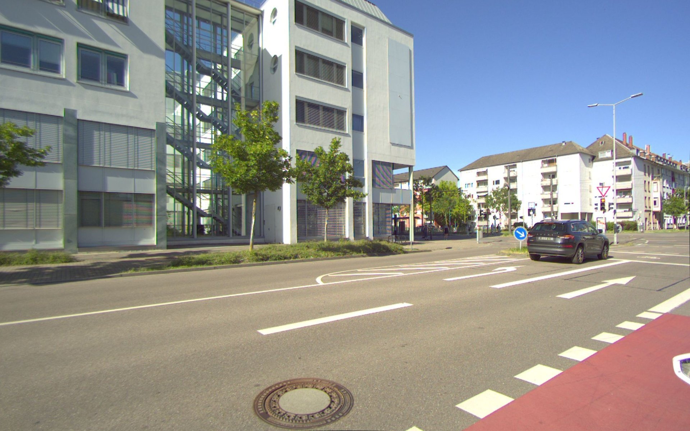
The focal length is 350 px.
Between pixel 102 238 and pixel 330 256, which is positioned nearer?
pixel 330 256

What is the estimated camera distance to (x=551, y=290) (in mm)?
7781

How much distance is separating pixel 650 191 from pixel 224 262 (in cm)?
9469

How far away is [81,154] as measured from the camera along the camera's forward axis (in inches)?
708

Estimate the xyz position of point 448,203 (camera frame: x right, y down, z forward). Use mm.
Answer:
(22638, -3151, 79202)

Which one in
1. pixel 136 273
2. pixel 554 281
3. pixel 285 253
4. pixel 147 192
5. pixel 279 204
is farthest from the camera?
pixel 279 204

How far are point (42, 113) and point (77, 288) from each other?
13.6 m

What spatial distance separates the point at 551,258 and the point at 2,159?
21.1 metres

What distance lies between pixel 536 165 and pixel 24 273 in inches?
3265

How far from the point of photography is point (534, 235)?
13.5 metres

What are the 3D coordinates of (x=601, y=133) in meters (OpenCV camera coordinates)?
(54.67, -17.47, 76.20)

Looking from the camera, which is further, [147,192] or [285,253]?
[147,192]

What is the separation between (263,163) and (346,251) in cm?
602

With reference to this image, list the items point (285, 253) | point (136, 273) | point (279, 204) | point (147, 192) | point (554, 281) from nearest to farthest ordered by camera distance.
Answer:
point (554, 281) → point (136, 273) → point (285, 253) → point (147, 192) → point (279, 204)

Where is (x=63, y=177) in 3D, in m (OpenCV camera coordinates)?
(-13.97, -1.90, 17.40)

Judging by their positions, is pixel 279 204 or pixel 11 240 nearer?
pixel 11 240

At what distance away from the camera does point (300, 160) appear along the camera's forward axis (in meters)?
21.9

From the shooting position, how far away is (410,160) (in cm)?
3298

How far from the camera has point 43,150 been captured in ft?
48.5

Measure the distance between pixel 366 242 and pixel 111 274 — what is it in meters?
12.2

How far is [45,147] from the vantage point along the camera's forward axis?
17.1 m

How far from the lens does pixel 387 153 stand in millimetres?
31214

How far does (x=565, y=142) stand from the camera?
74.6 metres
